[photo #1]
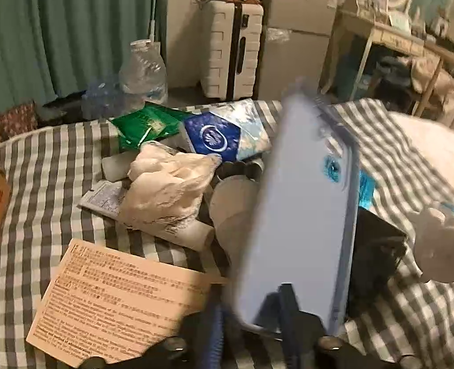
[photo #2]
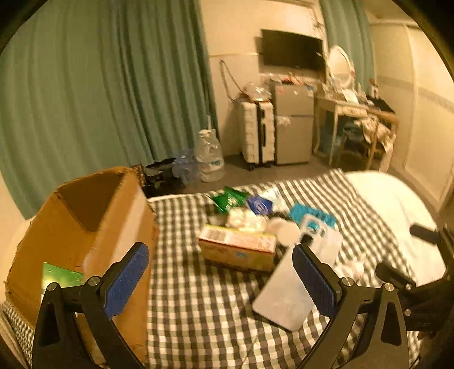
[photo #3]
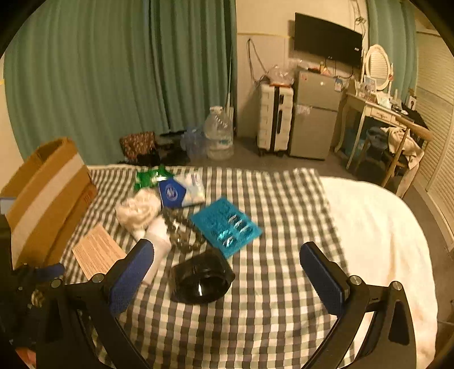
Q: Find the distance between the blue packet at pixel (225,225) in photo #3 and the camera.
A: Around 9.7 in
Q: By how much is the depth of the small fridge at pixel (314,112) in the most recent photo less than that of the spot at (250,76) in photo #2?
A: 9.2 in
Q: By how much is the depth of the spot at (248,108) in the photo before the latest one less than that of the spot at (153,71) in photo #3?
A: 8.1 in
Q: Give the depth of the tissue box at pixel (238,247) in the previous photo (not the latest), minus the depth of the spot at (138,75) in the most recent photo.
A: -44.4 in
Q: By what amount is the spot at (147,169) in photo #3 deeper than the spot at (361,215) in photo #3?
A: Around 4.7 in
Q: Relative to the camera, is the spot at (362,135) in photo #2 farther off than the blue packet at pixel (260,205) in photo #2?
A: Yep
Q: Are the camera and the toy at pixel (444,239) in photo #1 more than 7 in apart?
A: Nope
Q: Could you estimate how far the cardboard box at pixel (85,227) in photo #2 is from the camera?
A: Around 12.7 in
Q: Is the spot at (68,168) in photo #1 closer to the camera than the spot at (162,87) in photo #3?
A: Yep
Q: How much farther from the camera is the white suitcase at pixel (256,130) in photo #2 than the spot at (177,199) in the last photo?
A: 45.0 in
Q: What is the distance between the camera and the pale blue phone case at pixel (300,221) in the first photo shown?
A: Around 5.2 in
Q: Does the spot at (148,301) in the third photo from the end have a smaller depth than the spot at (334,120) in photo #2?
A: Yep
